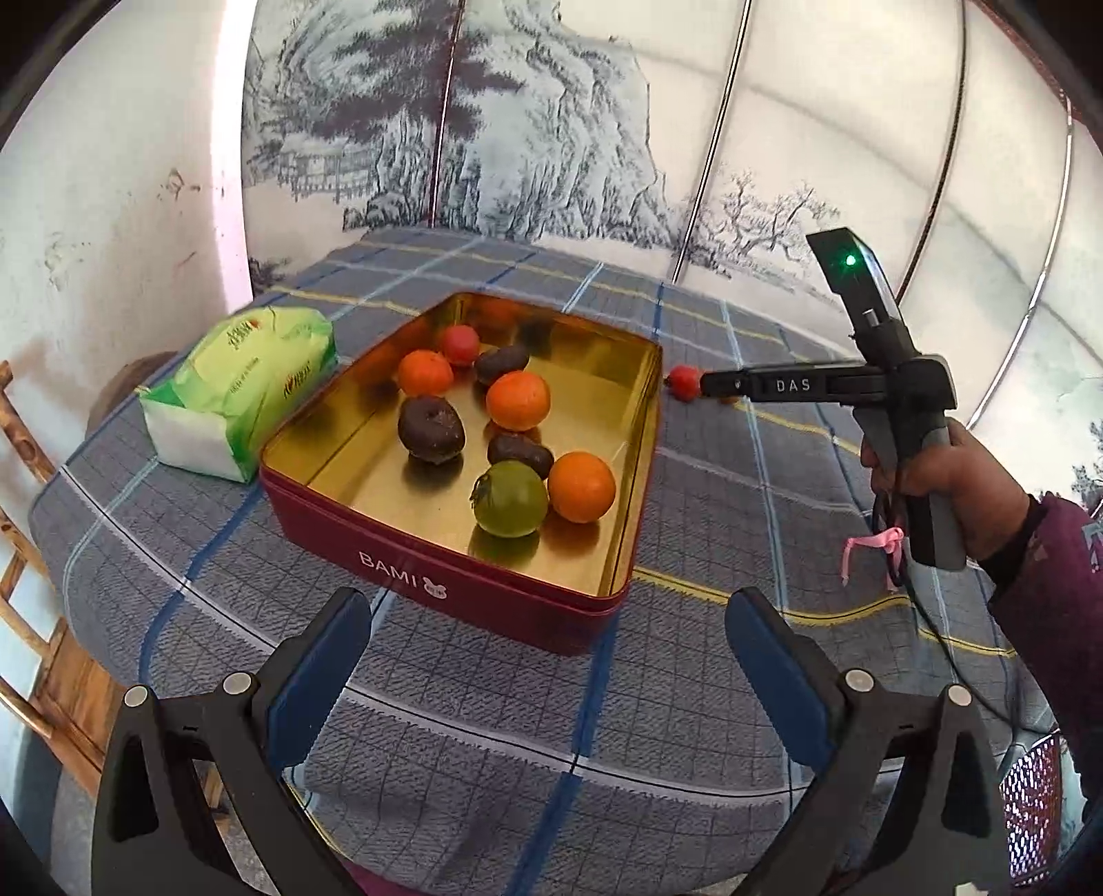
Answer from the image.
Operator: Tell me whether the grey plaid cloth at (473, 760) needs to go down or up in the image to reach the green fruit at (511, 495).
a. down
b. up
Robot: b
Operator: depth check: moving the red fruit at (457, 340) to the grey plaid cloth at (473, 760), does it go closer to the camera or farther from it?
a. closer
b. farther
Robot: a
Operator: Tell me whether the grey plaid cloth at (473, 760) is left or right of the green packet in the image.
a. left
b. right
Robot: b
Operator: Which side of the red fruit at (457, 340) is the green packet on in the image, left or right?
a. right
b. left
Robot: b
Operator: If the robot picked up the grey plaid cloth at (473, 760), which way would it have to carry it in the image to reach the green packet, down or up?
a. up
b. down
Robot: a
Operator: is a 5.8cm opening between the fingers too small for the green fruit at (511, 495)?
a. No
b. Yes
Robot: a
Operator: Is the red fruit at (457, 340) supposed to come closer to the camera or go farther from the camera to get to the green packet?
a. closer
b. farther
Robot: a
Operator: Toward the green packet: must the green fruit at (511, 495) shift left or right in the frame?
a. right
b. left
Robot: b
